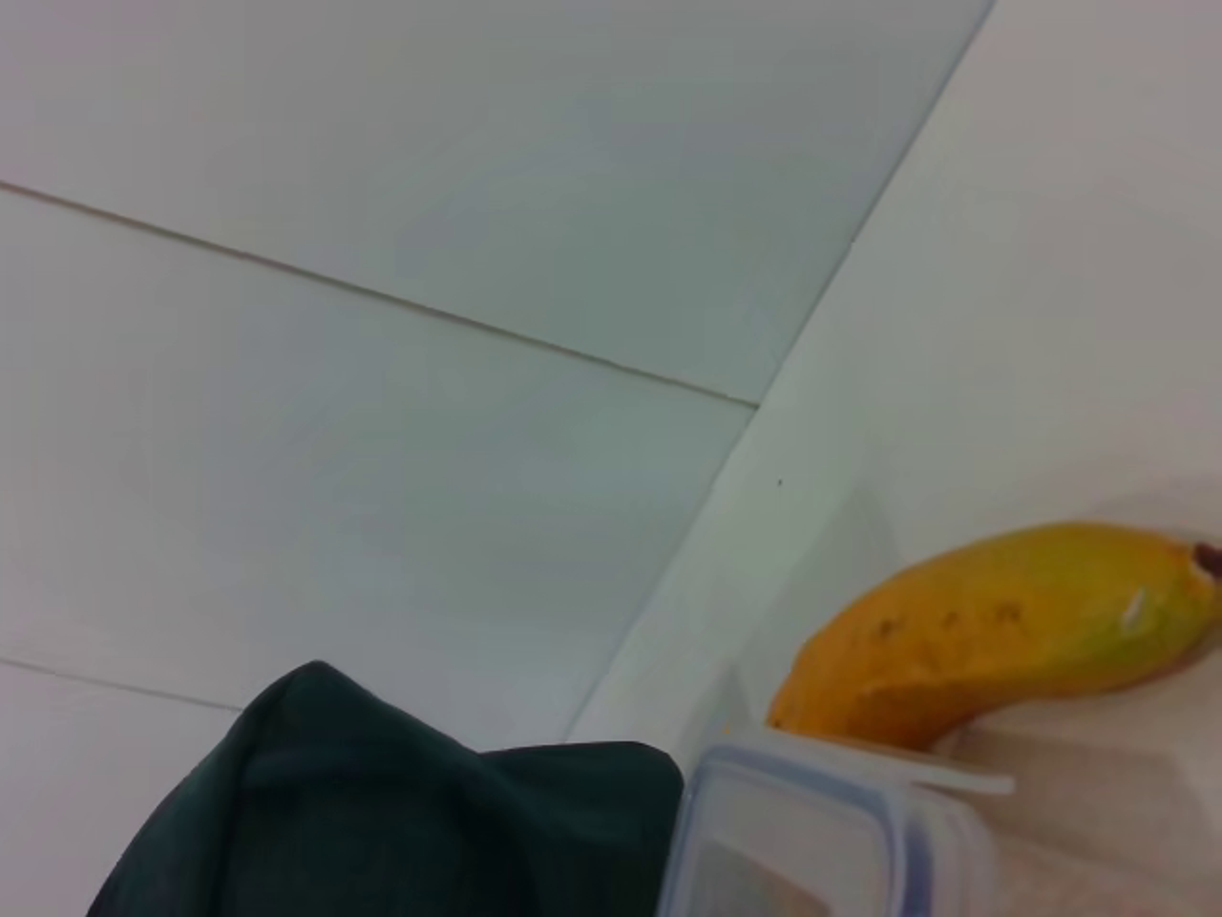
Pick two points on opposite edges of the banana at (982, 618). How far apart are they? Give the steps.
Physical span ≈ 3.6 cm
Edge pixels: (961, 548), (1009, 703)
Span in the image = √((1009 − 961)² + (703 − 548)²) = 162 px
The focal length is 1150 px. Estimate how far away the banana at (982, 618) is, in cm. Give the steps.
Distance from the camera = focal length × physical span ÷ span in the image = 1150 × 3.6 ÷ 162 = 25.6 cm
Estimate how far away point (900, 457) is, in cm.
39.1
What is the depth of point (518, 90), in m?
0.456
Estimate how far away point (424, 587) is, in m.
0.681
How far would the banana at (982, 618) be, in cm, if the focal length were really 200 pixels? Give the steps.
Distance from the camera = focal length × physical span ÷ span in the image = 200 × 3.6 ÷ 162 = 4.4 cm
